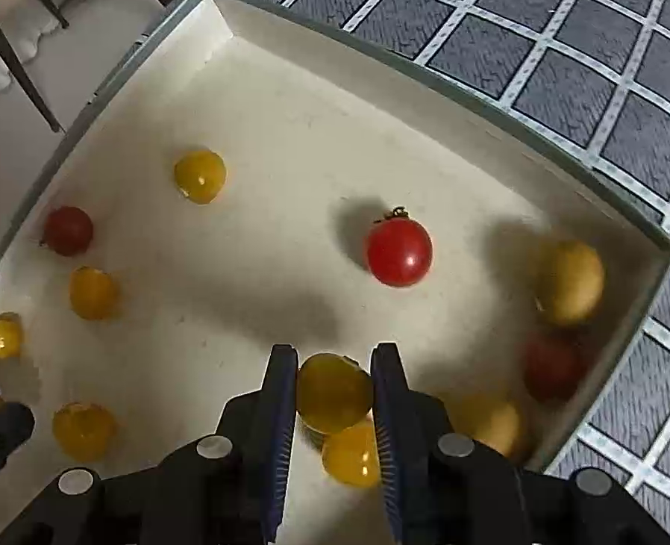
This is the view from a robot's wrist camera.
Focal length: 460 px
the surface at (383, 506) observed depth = 13.8 cm.
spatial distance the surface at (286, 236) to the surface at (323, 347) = 4.2 cm.
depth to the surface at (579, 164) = 11.6 cm.
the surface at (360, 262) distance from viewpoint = 15.7 cm.
